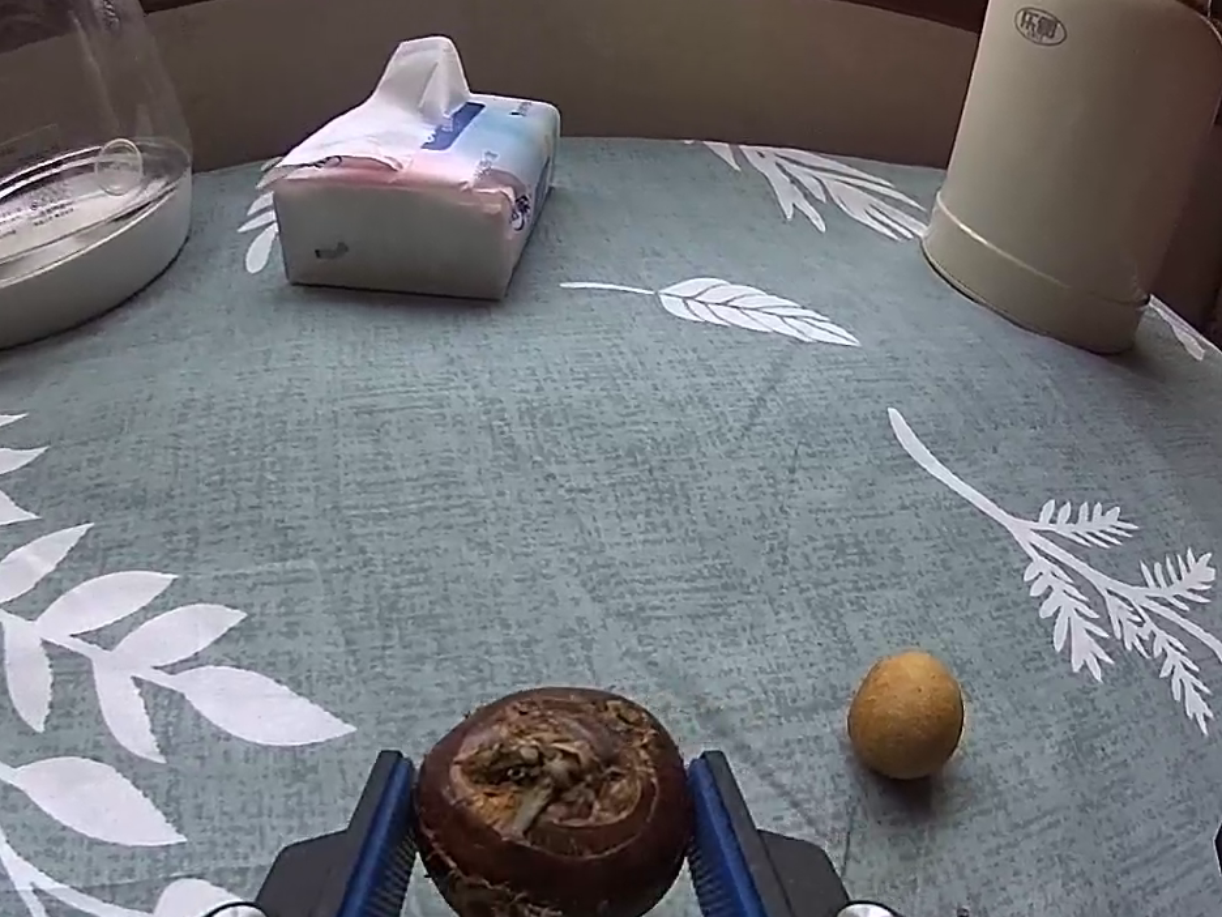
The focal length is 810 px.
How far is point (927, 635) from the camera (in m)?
0.19
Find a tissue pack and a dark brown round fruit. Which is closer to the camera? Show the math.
Tissue pack: pixel (418, 196), depth ≈ 26.3 cm
Dark brown round fruit: pixel (555, 823), depth ≈ 10.2 cm
Compare the depths: 10.2 < 26.3
Closer: dark brown round fruit
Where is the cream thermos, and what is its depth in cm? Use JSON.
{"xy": [1084, 111], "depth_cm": 24.3}
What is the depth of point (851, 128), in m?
0.51
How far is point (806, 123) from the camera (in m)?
0.50
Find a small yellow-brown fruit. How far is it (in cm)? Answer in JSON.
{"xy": [904, 715], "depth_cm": 14.9}
